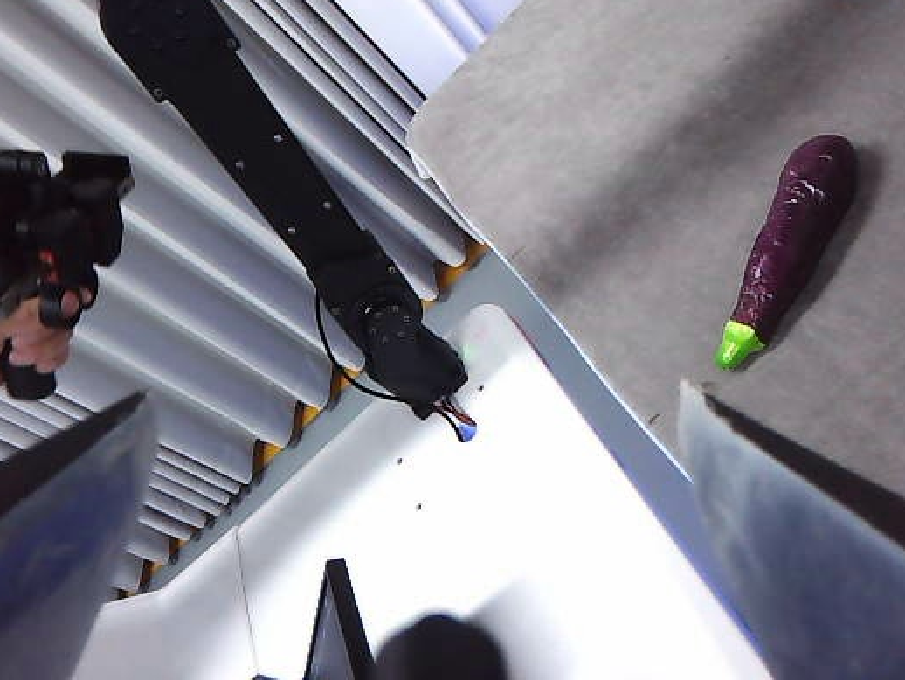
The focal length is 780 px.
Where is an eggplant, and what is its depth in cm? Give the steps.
Location: (794, 240)
Edges: (742, 362), (839, 135)
Size in pixels = sqrt((839 - 742)^2 + (362 - 135)^2) = 247 px
Physical size ≈ 16.0 cm
Depth = focal length * physical size / size in pixels = 780 * 16.0 / 247 = 50.5 cm
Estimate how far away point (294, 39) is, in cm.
151.6
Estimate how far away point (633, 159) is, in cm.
66.3
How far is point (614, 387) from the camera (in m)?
0.553
